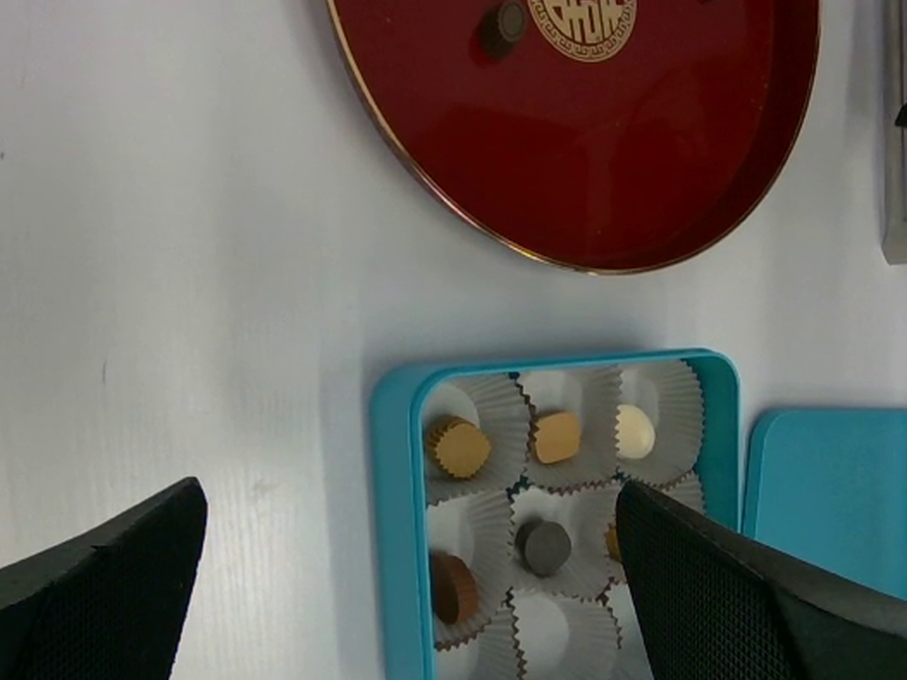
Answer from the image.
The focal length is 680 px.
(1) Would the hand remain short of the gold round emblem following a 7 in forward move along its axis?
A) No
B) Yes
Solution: B
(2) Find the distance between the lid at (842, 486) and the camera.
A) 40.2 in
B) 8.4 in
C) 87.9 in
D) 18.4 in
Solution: D
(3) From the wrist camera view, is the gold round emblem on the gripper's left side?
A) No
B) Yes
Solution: A
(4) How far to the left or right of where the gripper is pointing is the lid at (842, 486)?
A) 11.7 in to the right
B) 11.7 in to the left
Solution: A
